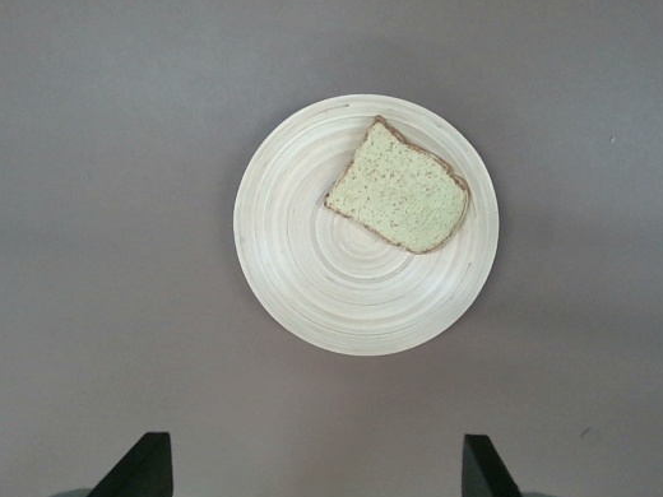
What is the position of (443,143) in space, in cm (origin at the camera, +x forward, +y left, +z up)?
(53.6, -12.1, 11.3)

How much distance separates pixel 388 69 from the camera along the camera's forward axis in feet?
1.870

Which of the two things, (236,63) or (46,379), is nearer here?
(236,63)

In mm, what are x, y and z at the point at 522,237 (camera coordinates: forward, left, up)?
(594, -232, 13)

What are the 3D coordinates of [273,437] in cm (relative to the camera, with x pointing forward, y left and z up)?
(67.7, 8.1, -26.4)

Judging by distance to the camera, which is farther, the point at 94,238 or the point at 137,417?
the point at 137,417

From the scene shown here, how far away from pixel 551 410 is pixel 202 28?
642 mm

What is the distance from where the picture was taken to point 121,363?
0.674 m

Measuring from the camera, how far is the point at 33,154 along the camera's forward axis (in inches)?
24.62

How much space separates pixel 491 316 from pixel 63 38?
611mm

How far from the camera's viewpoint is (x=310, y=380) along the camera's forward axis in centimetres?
65.6

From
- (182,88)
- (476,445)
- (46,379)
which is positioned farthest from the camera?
(46,379)

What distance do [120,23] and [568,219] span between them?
57.0 cm

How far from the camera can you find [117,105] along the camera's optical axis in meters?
0.605

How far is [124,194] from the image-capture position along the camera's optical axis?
626 millimetres

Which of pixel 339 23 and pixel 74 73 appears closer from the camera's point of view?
pixel 339 23

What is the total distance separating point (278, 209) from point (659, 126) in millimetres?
446

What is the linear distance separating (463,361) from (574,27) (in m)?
0.410

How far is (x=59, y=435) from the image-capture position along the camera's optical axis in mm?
706

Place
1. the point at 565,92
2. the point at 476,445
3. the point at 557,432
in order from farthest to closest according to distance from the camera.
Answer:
the point at 557,432 → the point at 565,92 → the point at 476,445

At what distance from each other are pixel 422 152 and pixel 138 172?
0.346 metres

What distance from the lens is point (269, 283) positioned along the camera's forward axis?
59.6 cm

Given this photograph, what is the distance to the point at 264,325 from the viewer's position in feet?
2.121
